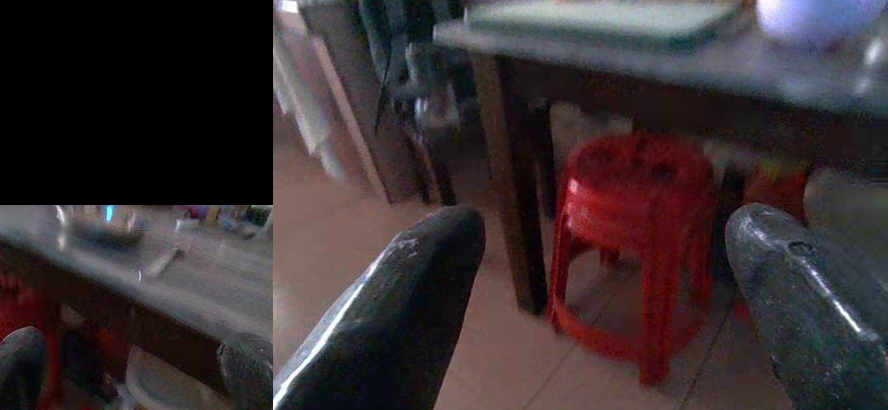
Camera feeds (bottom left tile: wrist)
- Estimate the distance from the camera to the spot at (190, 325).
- By my estimate, the spot at (190, 325) is 260 mm from the camera.
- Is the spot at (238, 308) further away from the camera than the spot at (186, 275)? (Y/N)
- N
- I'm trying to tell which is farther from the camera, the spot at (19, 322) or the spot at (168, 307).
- Comparing how far the spot at (19, 322) and the spot at (168, 307) are from the camera, the farther is the spot at (19, 322).
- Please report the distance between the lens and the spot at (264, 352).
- The spot at (264, 352) lies at roughly 83 mm from the camera.
